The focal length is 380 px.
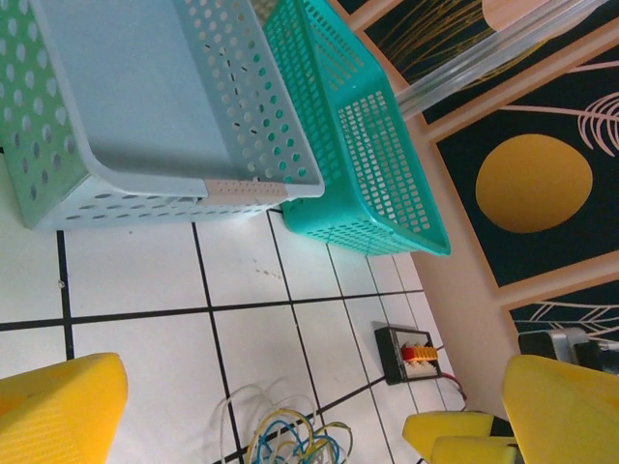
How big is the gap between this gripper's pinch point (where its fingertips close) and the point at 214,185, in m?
0.147

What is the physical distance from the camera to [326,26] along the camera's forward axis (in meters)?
0.530

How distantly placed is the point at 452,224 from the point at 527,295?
180 mm

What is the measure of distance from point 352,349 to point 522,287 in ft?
1.333

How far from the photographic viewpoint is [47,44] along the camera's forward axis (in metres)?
0.165

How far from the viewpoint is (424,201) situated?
54.6 centimetres

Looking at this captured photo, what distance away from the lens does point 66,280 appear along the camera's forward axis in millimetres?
213

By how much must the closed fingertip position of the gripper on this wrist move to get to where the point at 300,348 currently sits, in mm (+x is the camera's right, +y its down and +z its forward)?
(-8, 71, 258)

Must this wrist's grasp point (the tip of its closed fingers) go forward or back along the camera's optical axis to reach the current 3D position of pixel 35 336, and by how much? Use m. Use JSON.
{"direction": "forward", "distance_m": 0.097}

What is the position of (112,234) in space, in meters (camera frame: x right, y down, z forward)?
(-0.127, 0.000, 0.247)

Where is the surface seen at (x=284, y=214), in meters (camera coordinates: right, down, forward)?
(-0.024, -0.021, 0.409)

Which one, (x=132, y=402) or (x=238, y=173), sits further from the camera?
(x=238, y=173)

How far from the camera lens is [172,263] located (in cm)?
27.6

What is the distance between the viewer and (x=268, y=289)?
34.9 cm

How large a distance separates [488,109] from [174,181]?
0.705 m

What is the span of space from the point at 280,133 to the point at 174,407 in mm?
234

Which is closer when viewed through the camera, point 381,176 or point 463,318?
point 381,176

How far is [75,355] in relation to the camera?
202mm

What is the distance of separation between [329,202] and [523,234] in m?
0.479

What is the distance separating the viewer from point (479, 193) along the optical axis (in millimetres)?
720

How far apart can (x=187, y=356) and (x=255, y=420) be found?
0.242ft

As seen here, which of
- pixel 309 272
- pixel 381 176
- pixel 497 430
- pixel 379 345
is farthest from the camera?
pixel 381 176

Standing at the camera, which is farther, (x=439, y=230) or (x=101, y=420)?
(x=439, y=230)

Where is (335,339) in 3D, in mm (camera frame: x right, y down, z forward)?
(29, 111, 402)

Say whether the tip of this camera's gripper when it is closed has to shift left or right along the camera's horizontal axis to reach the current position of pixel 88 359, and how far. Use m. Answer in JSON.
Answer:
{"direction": "left", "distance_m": 0.051}

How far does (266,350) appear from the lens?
317 millimetres

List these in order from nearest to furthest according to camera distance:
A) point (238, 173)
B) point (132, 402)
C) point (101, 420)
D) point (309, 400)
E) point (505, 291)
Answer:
point (101, 420), point (132, 402), point (309, 400), point (238, 173), point (505, 291)
